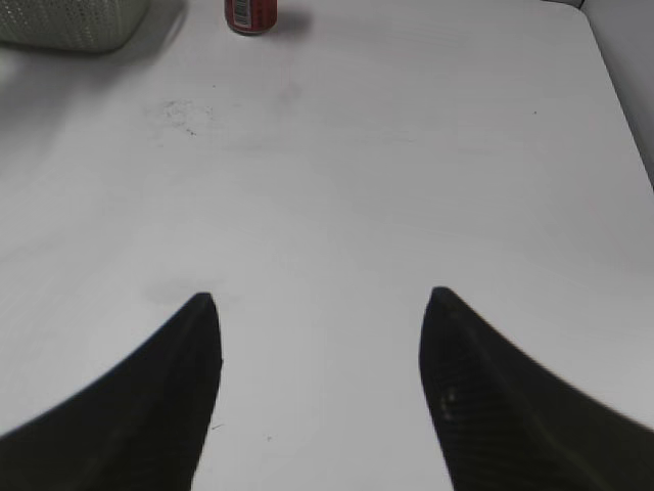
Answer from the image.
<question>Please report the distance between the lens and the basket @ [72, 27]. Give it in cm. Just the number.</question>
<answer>44.7</answer>
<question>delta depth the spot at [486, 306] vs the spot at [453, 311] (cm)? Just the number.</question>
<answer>24.4</answer>
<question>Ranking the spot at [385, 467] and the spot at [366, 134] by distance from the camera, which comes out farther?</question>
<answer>spot at [366, 134]</answer>
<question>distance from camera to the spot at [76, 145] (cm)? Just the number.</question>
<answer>41.3</answer>
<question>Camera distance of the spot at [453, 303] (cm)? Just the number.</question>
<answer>11.0</answer>
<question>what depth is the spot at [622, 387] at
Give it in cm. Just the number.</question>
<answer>32.0</answer>
